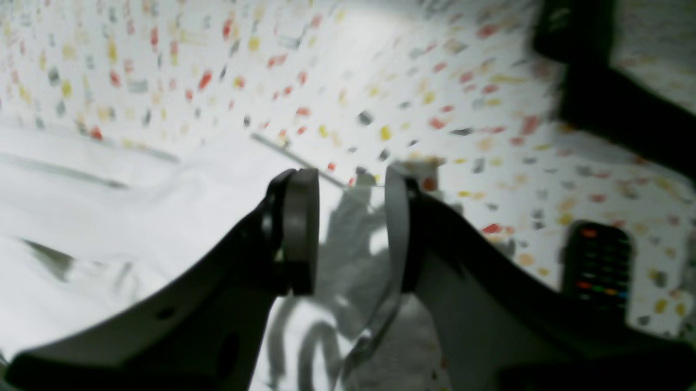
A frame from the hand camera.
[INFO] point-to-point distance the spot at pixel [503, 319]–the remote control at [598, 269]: 26.8 centimeters.
